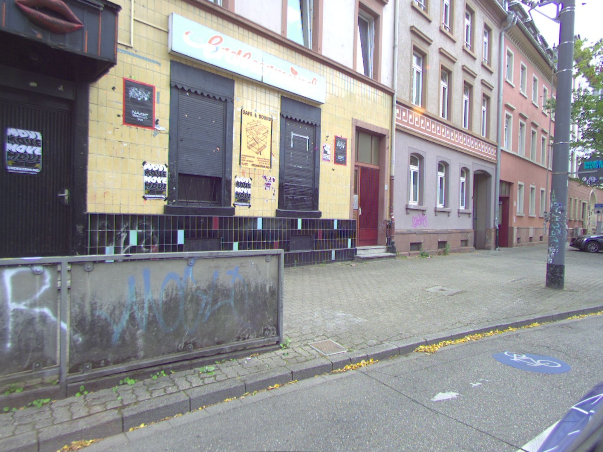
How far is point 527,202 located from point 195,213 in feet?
72.0

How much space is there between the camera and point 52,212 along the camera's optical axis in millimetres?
5514

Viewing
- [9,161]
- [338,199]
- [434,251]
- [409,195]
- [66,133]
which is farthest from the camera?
[434,251]

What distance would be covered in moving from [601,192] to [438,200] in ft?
128

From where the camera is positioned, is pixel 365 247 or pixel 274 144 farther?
pixel 365 247

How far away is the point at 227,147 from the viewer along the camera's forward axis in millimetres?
7522

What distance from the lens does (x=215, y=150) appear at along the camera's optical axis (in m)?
7.38

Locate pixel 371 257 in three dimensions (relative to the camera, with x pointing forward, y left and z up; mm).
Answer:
(10592, -1940, -852)

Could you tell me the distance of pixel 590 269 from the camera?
39.9ft

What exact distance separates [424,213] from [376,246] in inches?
136

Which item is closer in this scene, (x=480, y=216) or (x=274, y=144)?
(x=274, y=144)

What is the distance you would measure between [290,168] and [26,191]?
206 inches

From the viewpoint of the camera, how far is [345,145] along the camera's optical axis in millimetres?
10332

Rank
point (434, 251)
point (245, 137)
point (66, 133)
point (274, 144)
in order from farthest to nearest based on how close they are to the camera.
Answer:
1. point (434, 251)
2. point (274, 144)
3. point (245, 137)
4. point (66, 133)

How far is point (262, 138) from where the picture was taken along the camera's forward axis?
8.18 metres

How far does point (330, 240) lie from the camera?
9.81 m

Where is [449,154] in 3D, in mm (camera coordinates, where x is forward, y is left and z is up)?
(15060, -5839, 2716)

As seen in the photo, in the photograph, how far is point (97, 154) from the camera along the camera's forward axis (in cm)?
577

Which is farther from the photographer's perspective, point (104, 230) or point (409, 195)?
point (409, 195)

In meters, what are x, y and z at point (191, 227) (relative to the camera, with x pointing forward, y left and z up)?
(6.91, 2.07, -0.03)

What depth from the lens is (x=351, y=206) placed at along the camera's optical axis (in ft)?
34.8

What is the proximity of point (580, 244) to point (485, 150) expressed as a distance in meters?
9.25

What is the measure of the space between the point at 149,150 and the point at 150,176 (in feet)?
1.44
